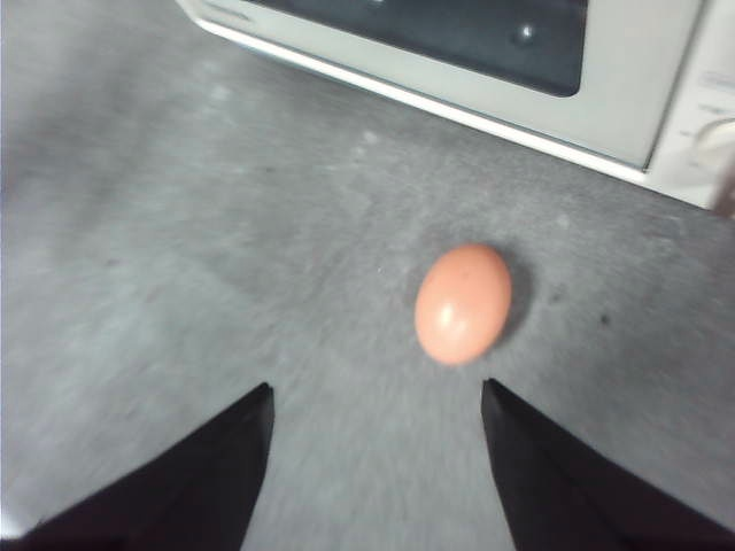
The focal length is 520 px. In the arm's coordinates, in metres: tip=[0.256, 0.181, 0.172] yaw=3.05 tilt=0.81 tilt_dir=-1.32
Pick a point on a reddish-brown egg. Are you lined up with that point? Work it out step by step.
Reddish-brown egg: pixel (462, 303)
Where the gripper would land if it went straight down: (474, 442)
Gap right in the picture ~ 0.004 m
Gap up in the picture ~ 0.058 m
Picture right, in the arm's axes = (cos(yaw), sin(yaw)) = (cos(3.05), sin(3.05)) = (-0.996, 0.091)
Picture up, in the arm's axes = (-sin(yaw), cos(yaw)) = (-0.091, -0.996)
Move = gap right * picture right + gap up * picture up = 0.004 * (-0.996, 0.091) + 0.058 * (-0.091, -0.996) = (-0.009, -0.057) m
New position = tip + move = (0.256, 0.181) + (-0.009, -0.057) = (0.247, 0.124) m
Length of the move = sqrt((-0.009)**2 + (-0.057)**2) = 0.058 m
Lined up (within 0.02 m)? 0.058 >= 0.02, so no
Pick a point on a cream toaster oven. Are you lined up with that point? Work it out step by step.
Cream toaster oven: pixel (626, 96)
Where the gripper would land if it went straight down: (474, 442)
Gap right in the picture ~ 0.076 m
Gap up in the picture ~ 0.116 m
Picture right, in the arm's axes = (cos(yaw), sin(yaw)) = (cos(3.05), sin(3.05)) = (-0.996, 0.091)
Picture up, in the arm's axes = (-sin(yaw), cos(yaw)) = (-0.091, -0.996)
Move = gap right * picture right + gap up * picture up = 0.076 * (-0.996, 0.091) + 0.116 * (-0.091, -0.996) = (-0.086, -0.109) m
New position = tip + move = (0.256, 0.181) + (-0.086, -0.109) = (0.170, 0.072) m
Length of the move = sqrt((-0.086)**2 + (-0.109)**2) = 0.139 m
Lined up (within 0.02 m)? 0.139 >= 0.02, so no
